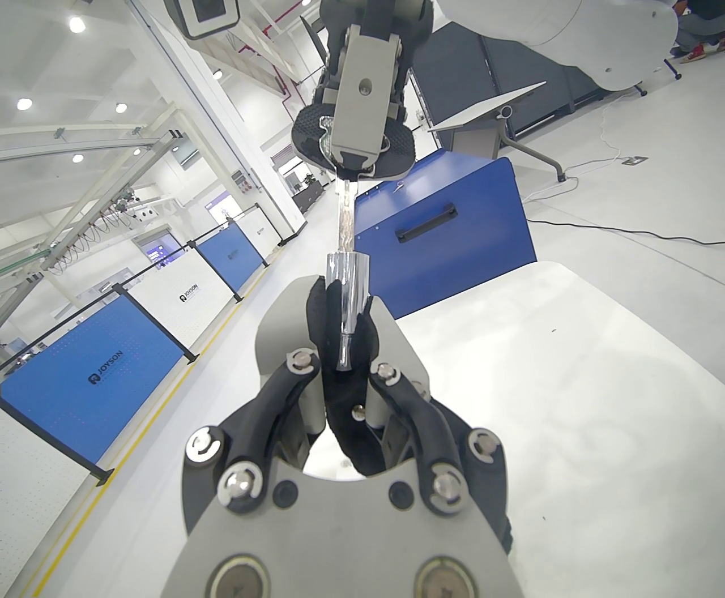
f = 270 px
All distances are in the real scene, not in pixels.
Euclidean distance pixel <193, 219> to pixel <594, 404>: 7.3 m
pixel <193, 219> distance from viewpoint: 6.2 m
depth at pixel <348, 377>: 0.1 m
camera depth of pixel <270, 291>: 3.9 m
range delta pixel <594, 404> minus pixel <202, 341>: -3.2 m
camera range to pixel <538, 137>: 3.2 m
